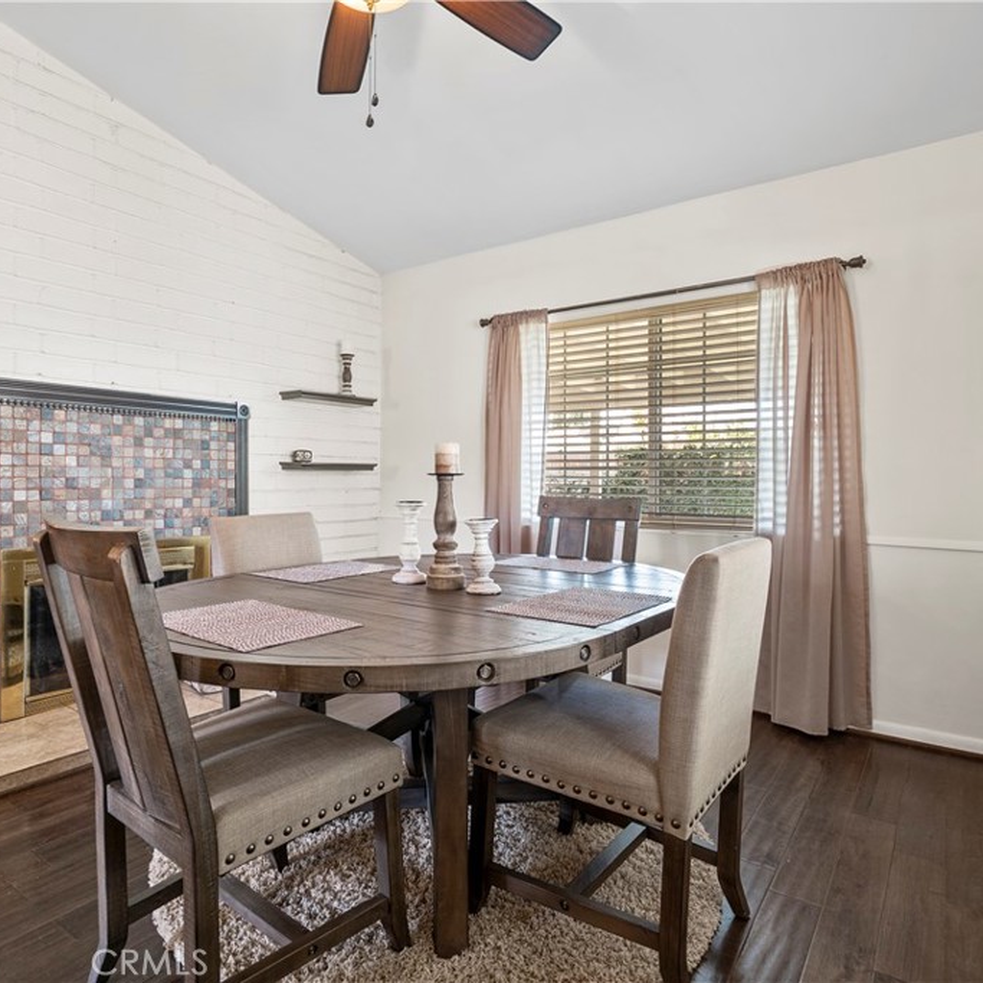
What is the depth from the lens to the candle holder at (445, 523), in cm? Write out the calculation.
Edges: (445, 472), (445, 591)
Real span parallel to the image plane ≈ 33.1 cm
Apparent span = 591 − 472 = 119 px
Focal length ≈ 660 px
Depth = focal length × real span / apparent span = 660 × 33.1 / 119 = 183.6 cm
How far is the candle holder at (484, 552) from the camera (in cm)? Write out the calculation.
Edges: (482, 518), (482, 595)
Real span parallel to the image plane ≈ 20.8 cm
Apparent span = 595 − 518 = 77 px
Depth = focal length × real span / apparent span = 660 × 20.8 / 77 = 178.3 cm
